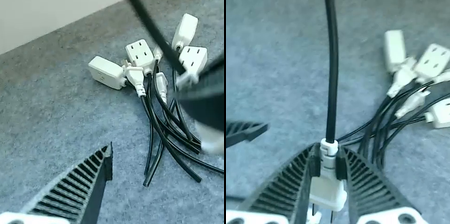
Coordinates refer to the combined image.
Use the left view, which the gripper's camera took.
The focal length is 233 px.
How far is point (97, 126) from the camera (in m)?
0.28
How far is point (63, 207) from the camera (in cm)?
8.6
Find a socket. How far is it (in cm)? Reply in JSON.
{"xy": [107, 72], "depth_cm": 29.5}
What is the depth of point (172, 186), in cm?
22.0
